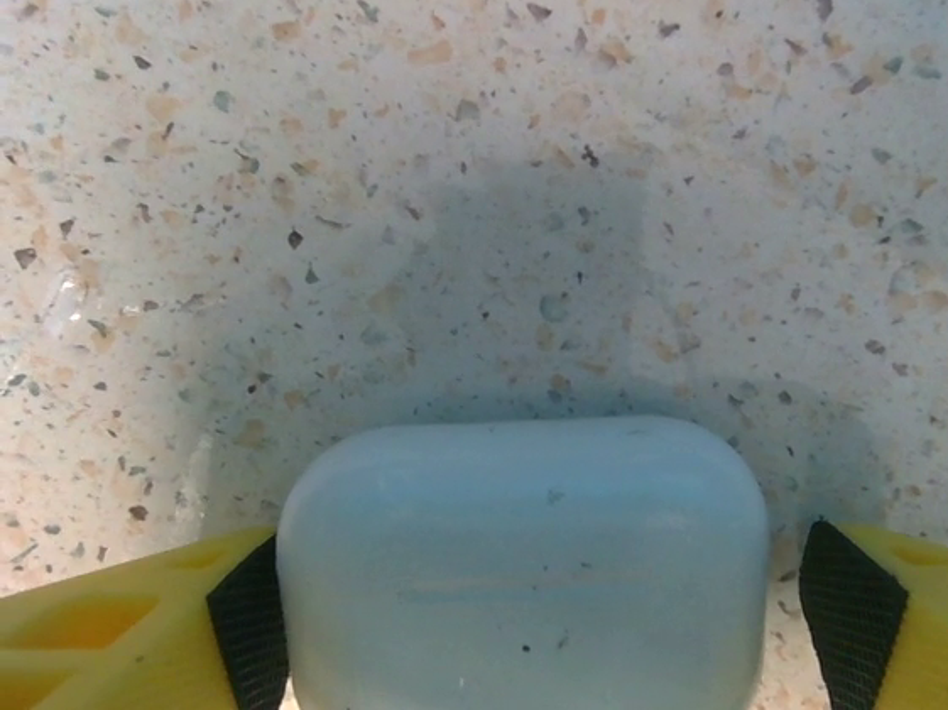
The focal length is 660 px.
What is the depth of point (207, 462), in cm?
9.3
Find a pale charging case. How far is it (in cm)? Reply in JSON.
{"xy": [524, 567], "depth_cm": 7.5}
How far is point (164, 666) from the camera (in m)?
0.06
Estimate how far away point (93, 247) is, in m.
0.09
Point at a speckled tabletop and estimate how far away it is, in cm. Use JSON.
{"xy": [541, 102], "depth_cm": 8.7}
